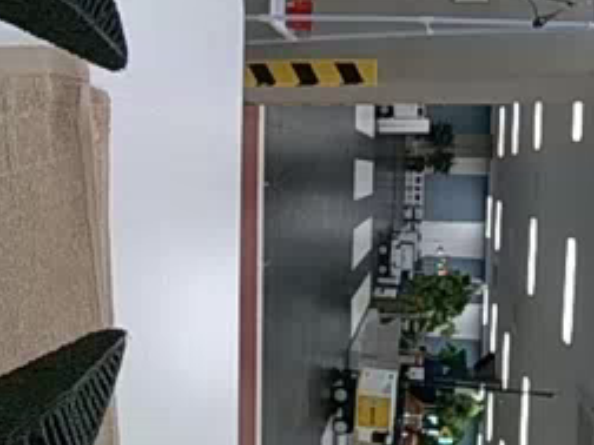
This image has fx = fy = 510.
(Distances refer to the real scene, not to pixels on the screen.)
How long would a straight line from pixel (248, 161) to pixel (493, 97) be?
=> 4.7 ft.
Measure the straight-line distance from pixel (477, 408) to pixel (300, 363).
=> 27.6 ft.
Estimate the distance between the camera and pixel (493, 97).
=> 7.9 ft.
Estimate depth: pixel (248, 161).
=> 10.0 ft.
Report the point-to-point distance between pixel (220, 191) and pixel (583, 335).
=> 19.5 ft.
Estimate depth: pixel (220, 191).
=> 1.9 ft.
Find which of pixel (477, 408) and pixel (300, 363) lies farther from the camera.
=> Pixel (477, 408).
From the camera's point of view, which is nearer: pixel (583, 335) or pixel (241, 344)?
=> Pixel (241, 344).
